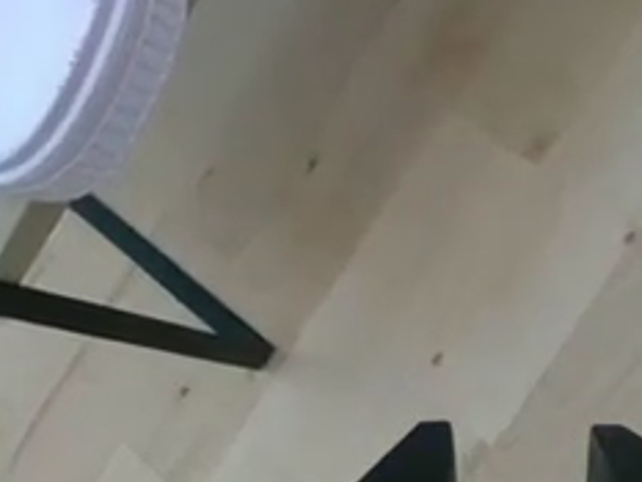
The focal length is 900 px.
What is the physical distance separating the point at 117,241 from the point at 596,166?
226 millimetres

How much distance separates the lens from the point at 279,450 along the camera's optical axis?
37.1 centimetres

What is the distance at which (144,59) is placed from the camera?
0.217m

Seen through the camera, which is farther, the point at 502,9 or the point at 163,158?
the point at 163,158

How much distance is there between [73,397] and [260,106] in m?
0.161

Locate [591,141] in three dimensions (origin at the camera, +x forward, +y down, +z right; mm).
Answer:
(334, -38, 103)

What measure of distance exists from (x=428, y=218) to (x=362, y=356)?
0.062 m

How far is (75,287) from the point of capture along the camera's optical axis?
0.442 metres

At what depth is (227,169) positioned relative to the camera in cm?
41.3

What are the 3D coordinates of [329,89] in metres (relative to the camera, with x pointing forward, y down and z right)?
(0.396, -0.065, 0.005)

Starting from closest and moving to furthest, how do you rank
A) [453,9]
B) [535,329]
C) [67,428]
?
[535,329], [453,9], [67,428]

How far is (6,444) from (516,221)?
268 mm

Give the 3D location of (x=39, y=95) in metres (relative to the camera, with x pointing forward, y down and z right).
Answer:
(0.212, -0.032, -0.061)

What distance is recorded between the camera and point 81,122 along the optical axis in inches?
8.39

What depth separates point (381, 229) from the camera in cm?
36.9

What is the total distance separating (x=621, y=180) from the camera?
1.064ft

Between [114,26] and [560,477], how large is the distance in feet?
0.700

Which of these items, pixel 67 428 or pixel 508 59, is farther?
pixel 67 428

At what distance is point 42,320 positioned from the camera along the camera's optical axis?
0.910 feet

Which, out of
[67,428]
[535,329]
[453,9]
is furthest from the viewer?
[67,428]

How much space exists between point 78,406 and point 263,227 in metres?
0.123

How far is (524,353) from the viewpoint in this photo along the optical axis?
0.328 m

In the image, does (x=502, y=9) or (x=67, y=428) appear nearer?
(x=502, y=9)
